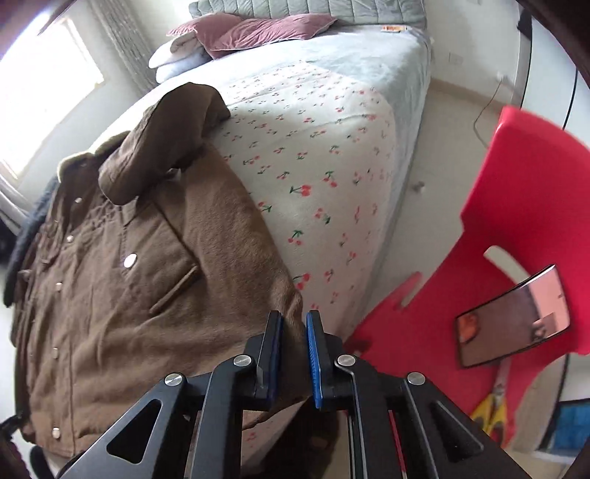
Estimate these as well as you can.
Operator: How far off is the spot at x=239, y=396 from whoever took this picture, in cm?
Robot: Roughly 6.2 centimetres.
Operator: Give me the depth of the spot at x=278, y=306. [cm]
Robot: Close to 12.9 centimetres.
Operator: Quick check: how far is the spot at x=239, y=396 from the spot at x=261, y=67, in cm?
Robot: 72.6 centimetres
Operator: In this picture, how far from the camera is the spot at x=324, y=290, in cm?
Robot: The camera is 17.5 centimetres from the spot at x=324, y=290.
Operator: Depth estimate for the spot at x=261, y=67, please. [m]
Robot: Its depth is about 0.475 metres.
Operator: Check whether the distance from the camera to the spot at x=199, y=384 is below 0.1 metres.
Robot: yes
